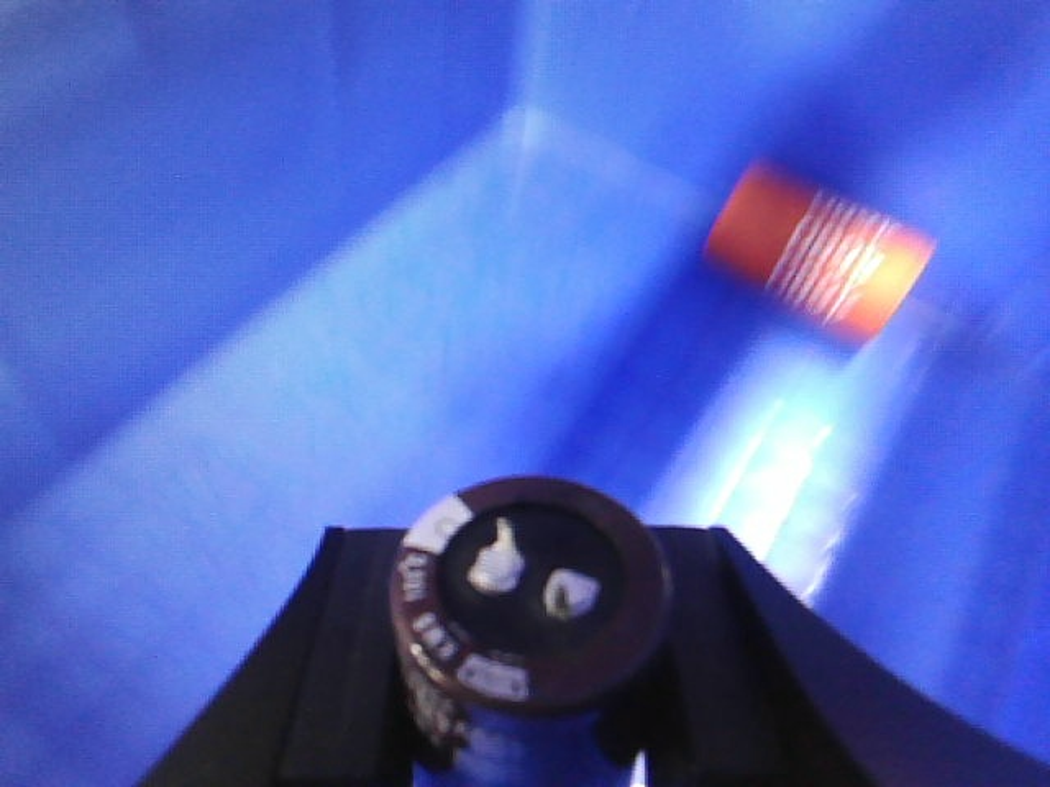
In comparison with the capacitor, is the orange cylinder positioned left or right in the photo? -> Right
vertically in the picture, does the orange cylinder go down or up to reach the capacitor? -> Down
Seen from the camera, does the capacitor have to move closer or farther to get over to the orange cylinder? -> Farther
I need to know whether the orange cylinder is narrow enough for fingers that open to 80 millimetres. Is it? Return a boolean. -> True
